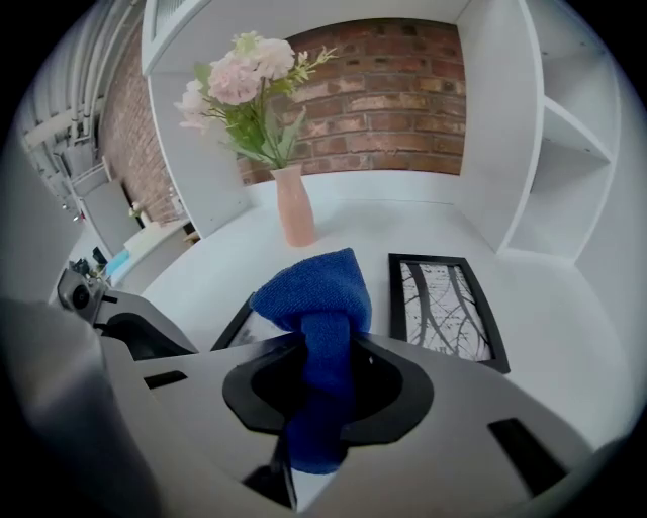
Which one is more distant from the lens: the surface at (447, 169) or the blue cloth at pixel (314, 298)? surface at (447, 169)
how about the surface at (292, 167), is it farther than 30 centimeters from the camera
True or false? False
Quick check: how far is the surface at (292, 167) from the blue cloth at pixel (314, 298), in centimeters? 18.6
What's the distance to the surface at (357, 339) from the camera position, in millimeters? 84
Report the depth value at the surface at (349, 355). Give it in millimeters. 82
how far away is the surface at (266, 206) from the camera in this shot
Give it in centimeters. 50.1
